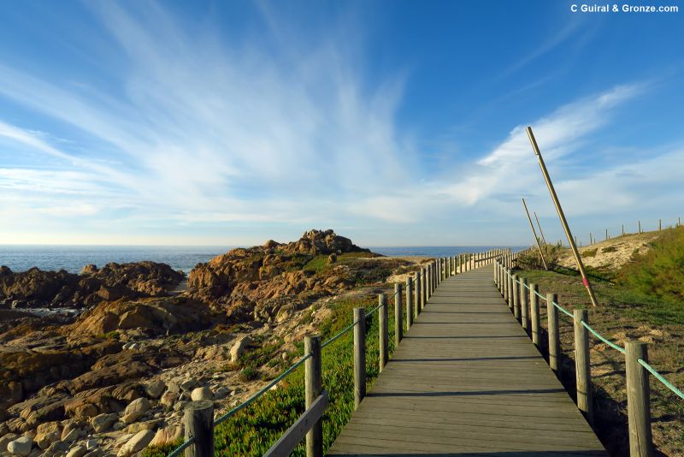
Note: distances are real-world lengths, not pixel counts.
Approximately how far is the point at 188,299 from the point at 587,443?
2693 cm

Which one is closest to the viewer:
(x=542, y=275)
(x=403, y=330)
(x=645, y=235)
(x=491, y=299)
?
(x=403, y=330)

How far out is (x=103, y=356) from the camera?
16.1 meters

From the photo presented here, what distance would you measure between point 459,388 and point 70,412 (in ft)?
34.5

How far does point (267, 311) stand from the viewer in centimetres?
2409

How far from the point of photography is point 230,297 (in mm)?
35812

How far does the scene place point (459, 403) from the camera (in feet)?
18.7

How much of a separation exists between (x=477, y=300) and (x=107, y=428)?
12308 mm

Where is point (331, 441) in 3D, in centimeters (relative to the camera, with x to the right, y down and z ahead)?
(-14, 275, 526)

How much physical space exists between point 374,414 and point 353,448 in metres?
0.94

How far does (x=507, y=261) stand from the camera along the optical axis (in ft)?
94.9

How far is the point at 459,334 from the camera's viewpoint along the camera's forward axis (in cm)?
999

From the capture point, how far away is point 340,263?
36812mm

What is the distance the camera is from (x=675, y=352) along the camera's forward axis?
8.56m

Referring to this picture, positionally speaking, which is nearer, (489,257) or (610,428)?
(610,428)

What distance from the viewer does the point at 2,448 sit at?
9.39 meters

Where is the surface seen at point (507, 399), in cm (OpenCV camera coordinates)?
(237, 244, 582)

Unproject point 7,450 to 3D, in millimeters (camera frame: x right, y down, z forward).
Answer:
(-7657, 5075, 9289)

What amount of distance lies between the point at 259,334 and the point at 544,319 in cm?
1244

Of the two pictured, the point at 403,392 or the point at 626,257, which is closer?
the point at 403,392

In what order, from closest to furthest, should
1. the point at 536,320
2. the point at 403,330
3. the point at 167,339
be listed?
the point at 536,320 < the point at 403,330 < the point at 167,339

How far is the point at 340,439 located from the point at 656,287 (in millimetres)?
17627
